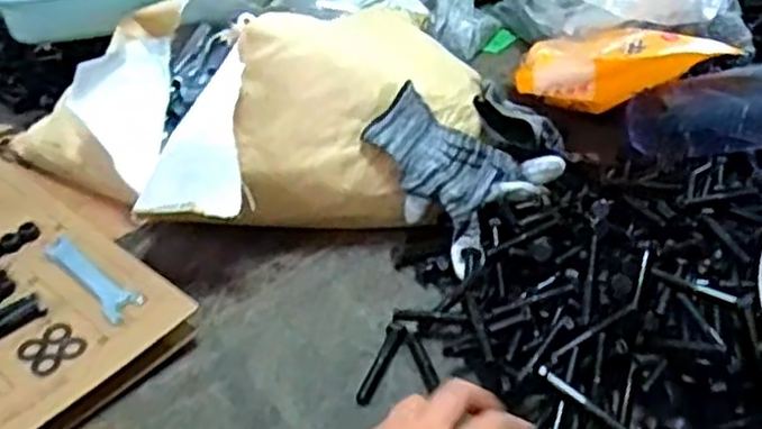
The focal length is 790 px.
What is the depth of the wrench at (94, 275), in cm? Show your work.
Edges: (49, 244), (123, 321)
Physical size across the view ≈ 8.2 cm
Size in pixels = √((123 − 49)² + (321 − 244)²) = 107 px
Depth = focal length × physical size / size in pixels = 790 × 8.2 / 107 = 60.5 cm
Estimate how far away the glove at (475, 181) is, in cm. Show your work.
Edges: (407, 81), (537, 195)
Physical size across the view ≈ 14.6 cm
Size in pixels = √((537 − 407)² + (195 − 81)²) = 173 px
Depth = focal length × physical size / size in pixels = 790 × 14.6 / 173 = 66.7 cm
